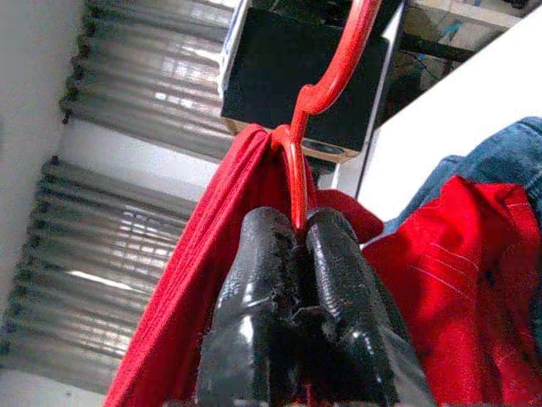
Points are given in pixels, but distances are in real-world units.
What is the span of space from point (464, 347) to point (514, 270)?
0.06 metres

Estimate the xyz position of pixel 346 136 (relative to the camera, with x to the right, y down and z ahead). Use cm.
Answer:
(17.8, -15.2, 81.2)

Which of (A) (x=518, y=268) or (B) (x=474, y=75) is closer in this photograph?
(A) (x=518, y=268)

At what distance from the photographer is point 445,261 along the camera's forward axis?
0.579ft

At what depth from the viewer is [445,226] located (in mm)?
194

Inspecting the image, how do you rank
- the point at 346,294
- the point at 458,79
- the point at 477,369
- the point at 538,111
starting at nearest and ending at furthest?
the point at 346,294 → the point at 477,369 → the point at 538,111 → the point at 458,79

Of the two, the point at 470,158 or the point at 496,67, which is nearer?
the point at 470,158

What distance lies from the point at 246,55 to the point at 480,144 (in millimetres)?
664

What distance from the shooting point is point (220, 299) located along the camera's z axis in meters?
0.07

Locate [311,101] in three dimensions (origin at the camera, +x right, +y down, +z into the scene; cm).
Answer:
(1.0, -2.5, 8.5)

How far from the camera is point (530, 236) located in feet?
0.59

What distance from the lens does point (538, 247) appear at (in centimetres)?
17.7

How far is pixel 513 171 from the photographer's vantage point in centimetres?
21.6

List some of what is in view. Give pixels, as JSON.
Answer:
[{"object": "red hanger", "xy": [334, 72]}]

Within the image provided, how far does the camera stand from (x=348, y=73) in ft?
0.24

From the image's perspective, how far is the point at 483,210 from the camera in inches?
7.73

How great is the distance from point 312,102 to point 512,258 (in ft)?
0.54

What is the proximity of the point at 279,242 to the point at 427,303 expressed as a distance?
12.5 cm
